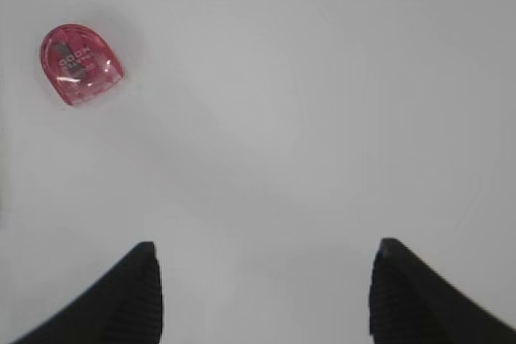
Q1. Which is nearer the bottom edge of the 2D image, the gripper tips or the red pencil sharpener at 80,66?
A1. the gripper tips

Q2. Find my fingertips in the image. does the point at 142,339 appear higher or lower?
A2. lower

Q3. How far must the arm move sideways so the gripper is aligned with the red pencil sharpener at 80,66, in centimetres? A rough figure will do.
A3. 10 cm left

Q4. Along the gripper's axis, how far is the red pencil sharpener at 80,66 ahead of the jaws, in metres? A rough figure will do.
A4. 0.16 m

